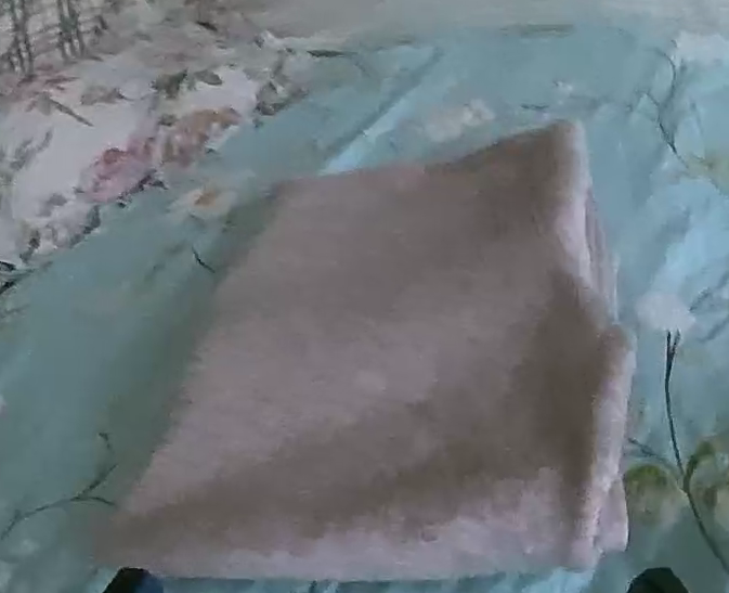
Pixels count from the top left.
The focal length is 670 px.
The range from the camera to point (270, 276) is 37.6 cm.
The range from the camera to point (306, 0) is 77.1 cm.
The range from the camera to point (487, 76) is 61.5 cm.
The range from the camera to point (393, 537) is 22.7 cm.
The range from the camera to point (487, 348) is 28.2 cm.
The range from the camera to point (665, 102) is 48.6 cm.
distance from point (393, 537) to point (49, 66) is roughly 74.2 cm
